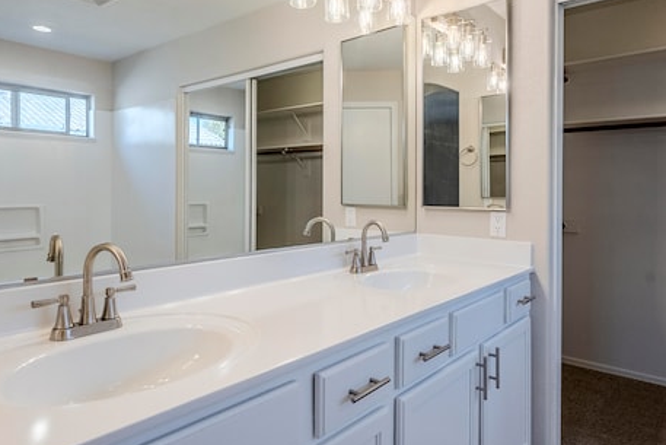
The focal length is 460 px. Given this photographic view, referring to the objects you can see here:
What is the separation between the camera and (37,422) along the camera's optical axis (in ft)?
2.13

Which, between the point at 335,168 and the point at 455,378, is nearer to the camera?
the point at 455,378

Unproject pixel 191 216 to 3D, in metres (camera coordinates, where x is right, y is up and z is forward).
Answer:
(-0.45, 0.02, 1.48)

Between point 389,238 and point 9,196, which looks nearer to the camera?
point 9,196

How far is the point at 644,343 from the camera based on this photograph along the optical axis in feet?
9.57

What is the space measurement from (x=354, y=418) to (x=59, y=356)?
0.63 meters

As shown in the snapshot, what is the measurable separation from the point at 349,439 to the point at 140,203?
0.85 metres

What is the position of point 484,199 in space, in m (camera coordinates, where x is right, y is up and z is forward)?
(0.68, 0.11, 2.09)

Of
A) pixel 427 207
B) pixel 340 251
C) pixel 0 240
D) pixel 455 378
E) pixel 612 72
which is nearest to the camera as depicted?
pixel 0 240

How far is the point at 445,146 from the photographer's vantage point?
2220mm

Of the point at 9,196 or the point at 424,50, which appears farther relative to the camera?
the point at 424,50

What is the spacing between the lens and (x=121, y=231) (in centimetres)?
126

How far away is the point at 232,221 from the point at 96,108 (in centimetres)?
56

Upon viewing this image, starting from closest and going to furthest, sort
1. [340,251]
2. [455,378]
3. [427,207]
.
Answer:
[455,378] → [340,251] → [427,207]

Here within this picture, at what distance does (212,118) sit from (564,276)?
2665mm

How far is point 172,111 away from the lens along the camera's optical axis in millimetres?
1396

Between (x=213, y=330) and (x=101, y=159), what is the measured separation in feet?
1.86

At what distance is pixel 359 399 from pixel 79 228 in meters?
0.81

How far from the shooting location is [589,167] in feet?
9.97

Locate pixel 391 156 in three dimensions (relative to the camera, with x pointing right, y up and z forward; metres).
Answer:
(0.28, 0.32, 2.24)

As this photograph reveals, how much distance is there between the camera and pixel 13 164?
106 centimetres

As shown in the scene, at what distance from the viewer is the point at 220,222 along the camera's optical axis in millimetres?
1558

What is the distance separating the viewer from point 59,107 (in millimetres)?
1136
